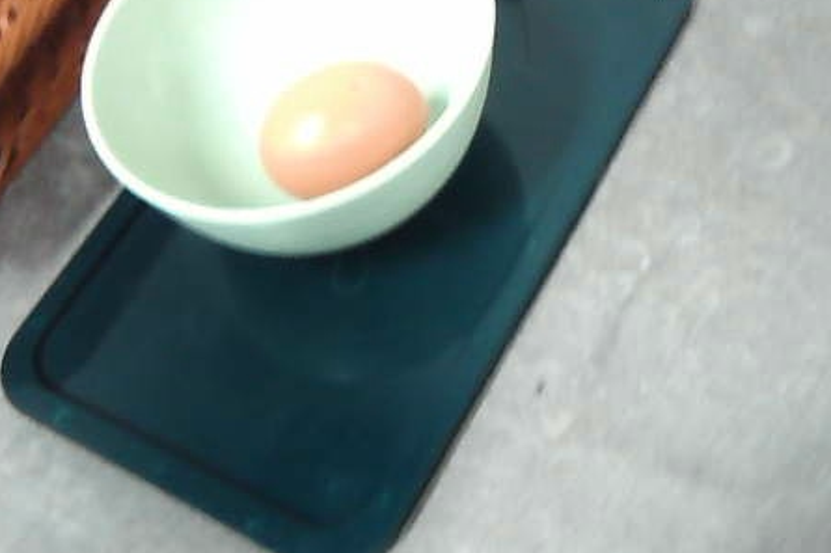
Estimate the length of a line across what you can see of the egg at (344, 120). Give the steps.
Physical size ≈ 5.5 cm
Edges: (265, 165), (412, 83)
Size in the image = √((412 - 265)² + (165 - 83)²) = 168 px
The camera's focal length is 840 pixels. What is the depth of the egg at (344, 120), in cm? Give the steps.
Distance from the camera = focal length · physical size / size in the image = 840 · 5.5 / 168 = 27.5 cm
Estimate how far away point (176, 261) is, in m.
0.314
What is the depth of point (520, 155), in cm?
30.8
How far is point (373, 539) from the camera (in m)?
0.258
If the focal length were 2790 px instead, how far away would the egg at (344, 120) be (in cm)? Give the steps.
Distance from the camera = focal length · physical size / size in the image = 2790 · 5.5 / 168 = 91.3 cm
